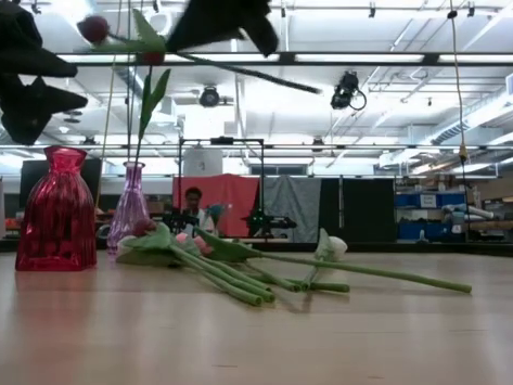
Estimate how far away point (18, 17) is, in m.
0.384
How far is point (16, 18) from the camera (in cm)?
38.2
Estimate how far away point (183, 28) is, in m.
0.348
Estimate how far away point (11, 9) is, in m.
0.379
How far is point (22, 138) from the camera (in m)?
0.414
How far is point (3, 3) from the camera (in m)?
0.381
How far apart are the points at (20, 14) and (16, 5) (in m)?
0.011
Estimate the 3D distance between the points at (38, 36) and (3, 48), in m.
0.092
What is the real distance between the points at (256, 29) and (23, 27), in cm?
26.0
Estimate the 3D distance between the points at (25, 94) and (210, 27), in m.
0.220
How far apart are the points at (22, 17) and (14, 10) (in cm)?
0.9
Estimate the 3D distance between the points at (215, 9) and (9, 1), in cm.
24.1
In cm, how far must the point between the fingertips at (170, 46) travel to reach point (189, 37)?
2.7
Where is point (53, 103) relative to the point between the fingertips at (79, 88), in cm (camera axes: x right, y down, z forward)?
-3.4, 1.3, 1.3
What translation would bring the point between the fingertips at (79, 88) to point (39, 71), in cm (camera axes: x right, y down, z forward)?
-2.3, -0.7, -3.2
